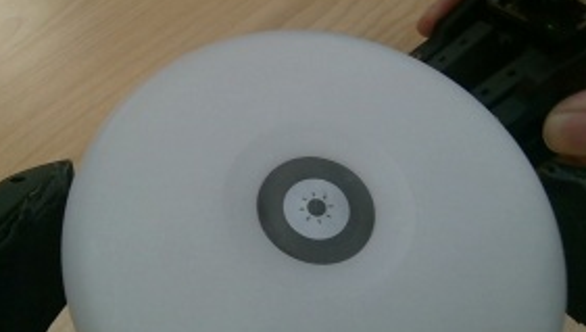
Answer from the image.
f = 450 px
the spot at pixel (501, 203) distance from viewpoint - 7.5 centimetres.
the spot at pixel (109, 51) z distance from camera - 24.3 centimetres.
camera range to the spot at pixel (297, 101) - 7.9 centimetres.
camera range to the spot at pixel (351, 143) - 7.6 centimetres.
the spot at pixel (322, 176) observed depth - 7.2 centimetres.
